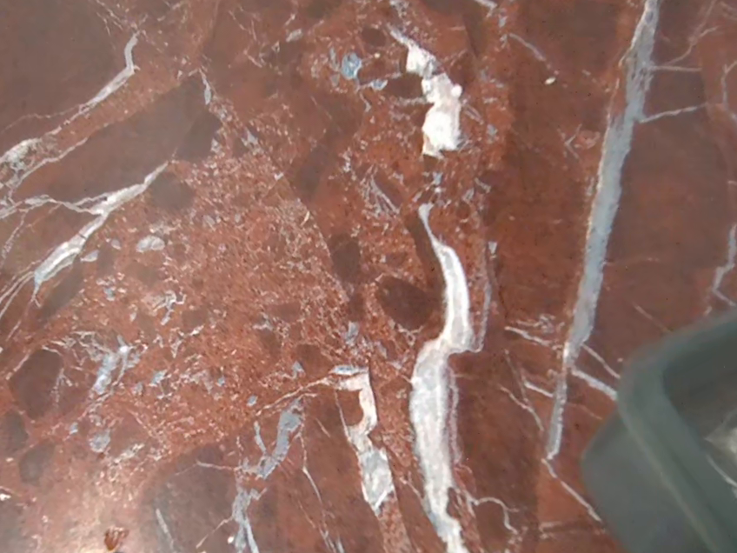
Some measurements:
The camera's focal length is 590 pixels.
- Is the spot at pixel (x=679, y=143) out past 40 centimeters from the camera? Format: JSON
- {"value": false}
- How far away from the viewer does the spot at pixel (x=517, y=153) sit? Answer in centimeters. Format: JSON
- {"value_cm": 19.5}
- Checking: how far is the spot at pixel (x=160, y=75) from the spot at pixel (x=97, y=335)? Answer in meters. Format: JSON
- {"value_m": 0.099}
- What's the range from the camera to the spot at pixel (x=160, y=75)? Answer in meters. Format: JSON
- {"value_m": 0.218}
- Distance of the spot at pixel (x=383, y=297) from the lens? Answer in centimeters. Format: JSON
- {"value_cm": 16.9}
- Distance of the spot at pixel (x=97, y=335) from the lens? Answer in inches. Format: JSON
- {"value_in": 6.4}
